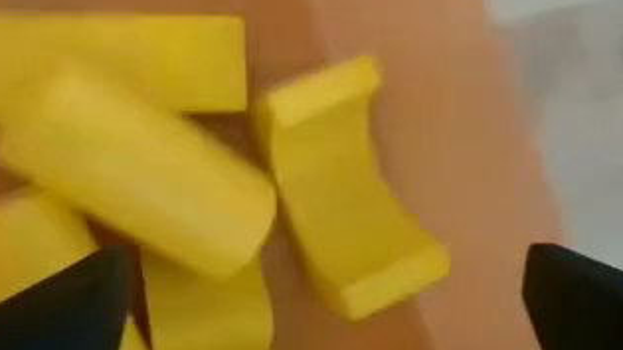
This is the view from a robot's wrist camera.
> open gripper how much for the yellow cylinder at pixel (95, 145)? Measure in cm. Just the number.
2.8
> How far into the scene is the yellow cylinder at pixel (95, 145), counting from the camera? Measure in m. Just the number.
0.136
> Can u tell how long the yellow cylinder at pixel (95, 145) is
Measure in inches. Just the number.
2.4
